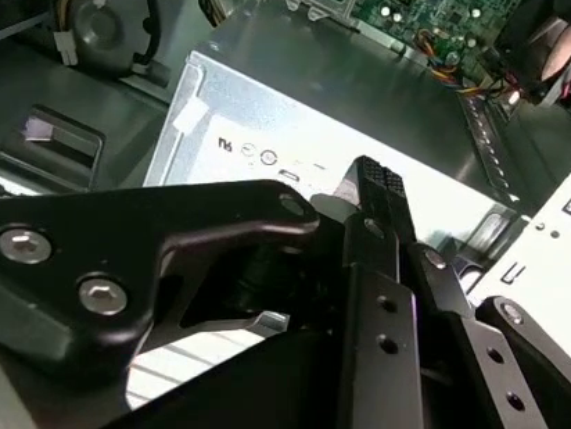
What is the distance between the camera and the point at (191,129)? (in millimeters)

214 mm

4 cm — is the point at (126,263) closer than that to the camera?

no

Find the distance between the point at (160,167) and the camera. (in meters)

0.22 m

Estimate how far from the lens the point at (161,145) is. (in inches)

9 in

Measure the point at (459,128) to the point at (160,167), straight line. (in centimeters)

14 cm

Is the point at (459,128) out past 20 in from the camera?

no

